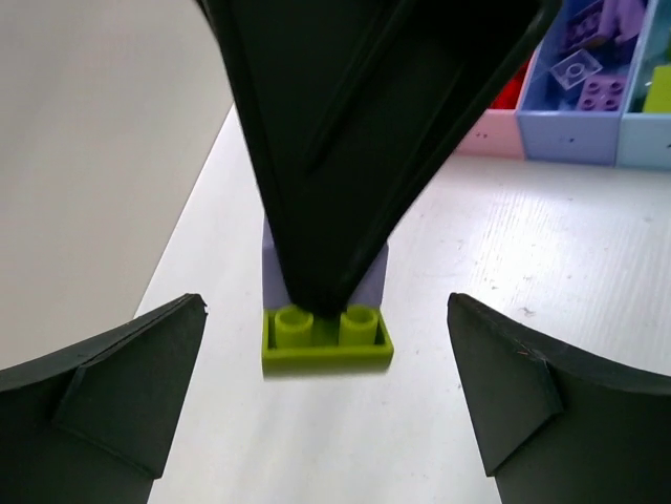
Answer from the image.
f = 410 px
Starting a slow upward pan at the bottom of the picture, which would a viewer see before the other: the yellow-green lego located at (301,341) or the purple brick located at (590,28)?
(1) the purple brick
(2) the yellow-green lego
(2)
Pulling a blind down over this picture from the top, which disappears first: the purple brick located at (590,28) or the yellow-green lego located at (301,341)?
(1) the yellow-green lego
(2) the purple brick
(2)
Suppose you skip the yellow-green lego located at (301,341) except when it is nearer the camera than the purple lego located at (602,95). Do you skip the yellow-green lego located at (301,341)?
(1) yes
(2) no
(2)
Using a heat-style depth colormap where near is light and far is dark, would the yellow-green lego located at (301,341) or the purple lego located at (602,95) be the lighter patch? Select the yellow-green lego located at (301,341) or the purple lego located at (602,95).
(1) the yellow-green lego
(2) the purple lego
(1)
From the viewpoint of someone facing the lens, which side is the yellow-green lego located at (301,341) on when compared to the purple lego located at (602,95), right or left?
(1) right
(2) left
(1)
